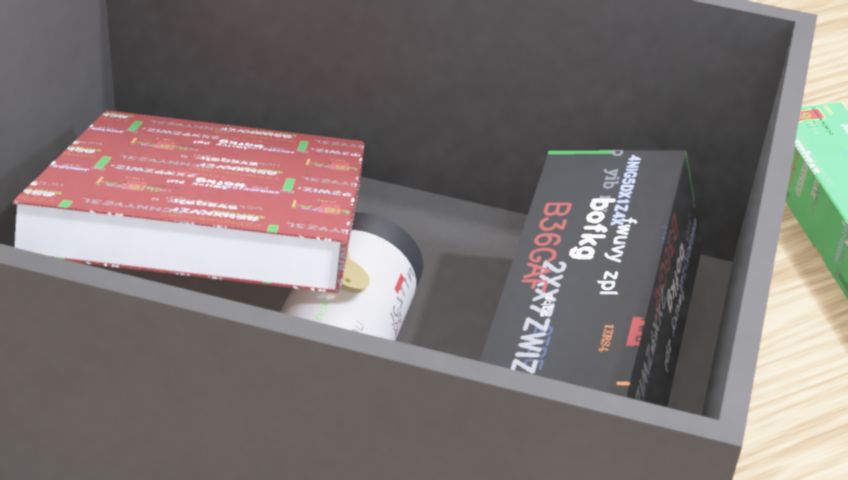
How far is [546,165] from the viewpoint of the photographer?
85.8cm

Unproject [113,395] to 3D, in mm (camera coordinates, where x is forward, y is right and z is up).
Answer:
(693, -132, -66)

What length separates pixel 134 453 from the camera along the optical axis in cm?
71.5

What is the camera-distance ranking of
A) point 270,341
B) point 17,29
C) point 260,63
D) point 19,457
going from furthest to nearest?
point 260,63, point 17,29, point 19,457, point 270,341

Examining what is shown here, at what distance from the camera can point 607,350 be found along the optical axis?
750 mm

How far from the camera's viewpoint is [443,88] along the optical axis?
0.908 metres

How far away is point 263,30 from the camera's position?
91.6 cm

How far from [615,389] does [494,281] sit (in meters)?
0.188

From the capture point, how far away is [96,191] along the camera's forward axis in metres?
0.741

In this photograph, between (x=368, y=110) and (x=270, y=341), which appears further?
(x=368, y=110)

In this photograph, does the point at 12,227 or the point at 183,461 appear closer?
the point at 183,461

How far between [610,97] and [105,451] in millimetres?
337

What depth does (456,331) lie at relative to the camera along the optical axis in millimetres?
877

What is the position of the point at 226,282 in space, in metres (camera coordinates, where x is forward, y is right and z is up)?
(0.894, -0.109, -0.023)

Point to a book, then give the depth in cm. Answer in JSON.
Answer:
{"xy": [198, 201], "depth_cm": 74.6}

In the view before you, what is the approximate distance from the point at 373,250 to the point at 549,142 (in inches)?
5.40

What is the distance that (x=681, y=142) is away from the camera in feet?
2.911

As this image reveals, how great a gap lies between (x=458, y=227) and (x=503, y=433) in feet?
1.019
